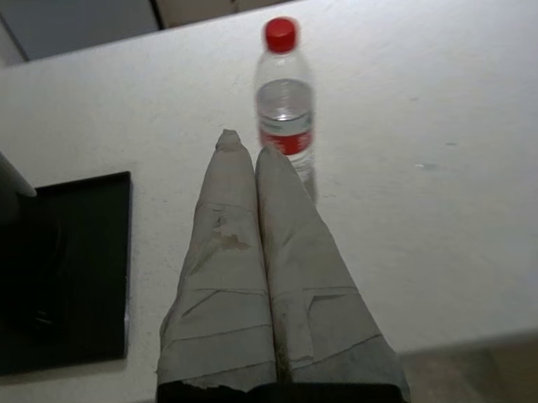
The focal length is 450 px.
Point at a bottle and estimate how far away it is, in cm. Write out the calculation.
Location: (285, 93)
Opposite edges: (255, 100), (312, 100)
Span in the image = 312 − 255 = 57 px
Actual span ≈ 5.6 cm
Distance = focal length × actual span / span in the image = 450 × 5.6 / 57 = 44.2 cm
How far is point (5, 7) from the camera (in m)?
1.699
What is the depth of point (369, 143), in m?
0.555
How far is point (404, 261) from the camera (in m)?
0.463
